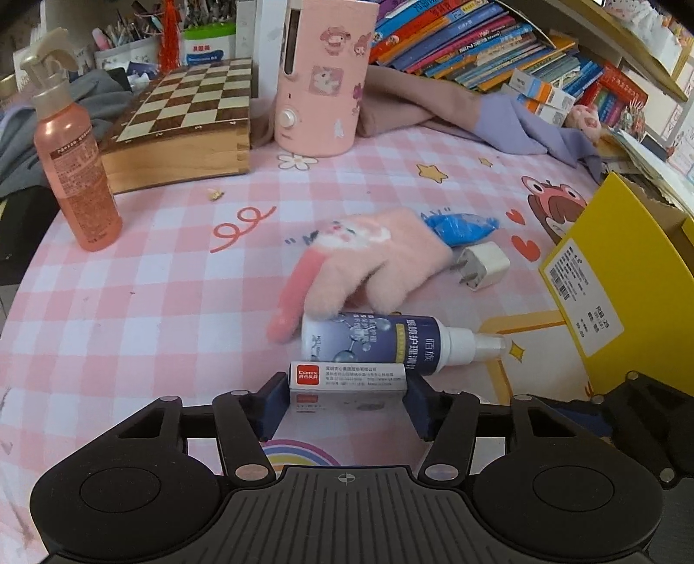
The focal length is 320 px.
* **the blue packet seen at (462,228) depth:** 22.0 centimetres.
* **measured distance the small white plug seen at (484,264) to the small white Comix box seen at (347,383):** 13.6 centimetres.
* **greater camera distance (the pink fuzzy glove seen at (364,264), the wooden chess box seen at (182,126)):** The wooden chess box.
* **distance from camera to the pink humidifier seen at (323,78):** 22.8 centimetres.
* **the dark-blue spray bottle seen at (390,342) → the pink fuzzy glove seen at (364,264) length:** 4.5 centimetres.
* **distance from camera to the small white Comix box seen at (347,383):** 13.2 centimetres.
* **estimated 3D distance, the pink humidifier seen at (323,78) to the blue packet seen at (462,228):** 17.1 centimetres.
